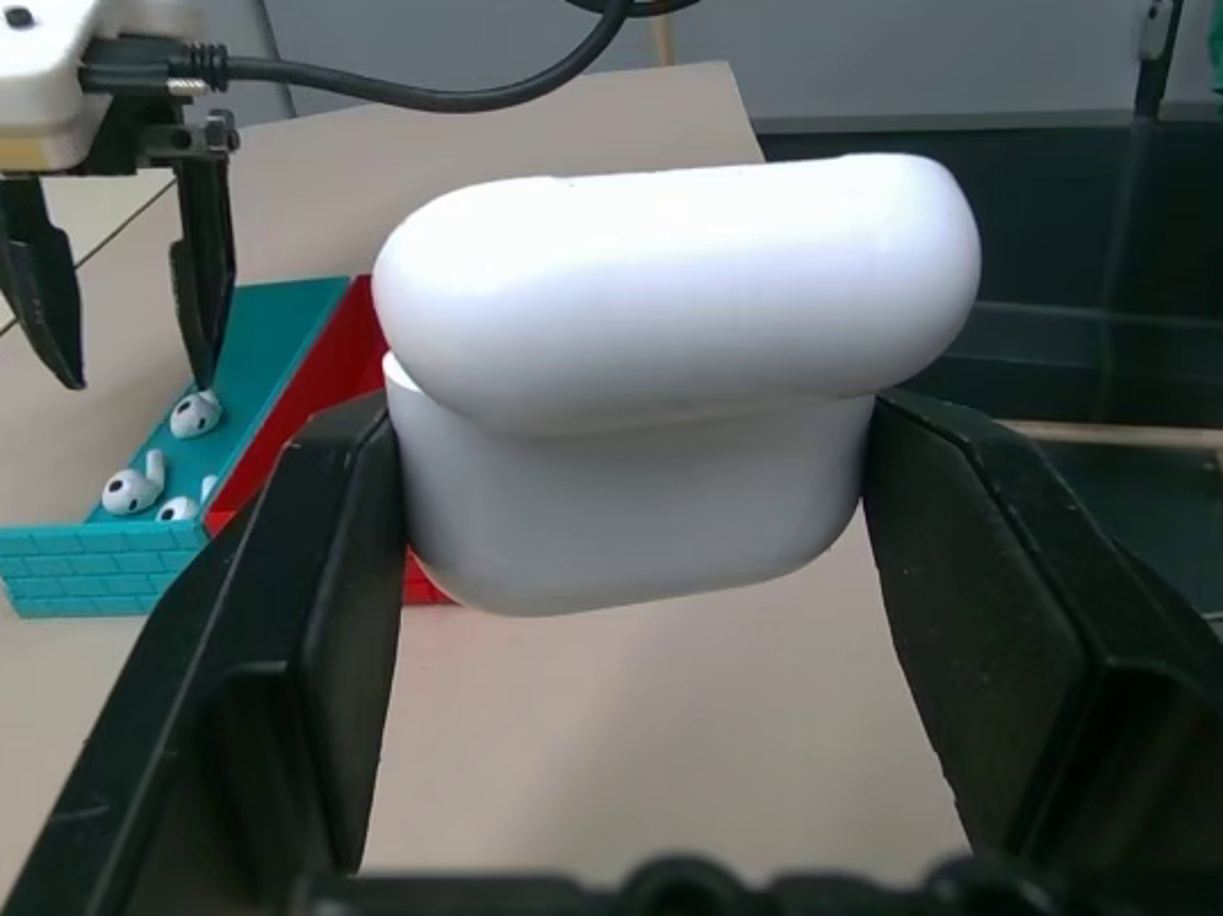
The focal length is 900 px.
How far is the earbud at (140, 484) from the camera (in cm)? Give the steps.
Real size ~ 2.3 cm
Endpoints: (103, 509), (164, 469)
Apparent size = sqrt((164 - 103)**2 + (509 - 469)**2) = 73 px
Distance = focal length * real size / apparent size = 900 * 2.3 / 73 = 28.4 cm
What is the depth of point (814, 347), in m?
0.071
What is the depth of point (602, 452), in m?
0.083
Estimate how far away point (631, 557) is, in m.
0.089
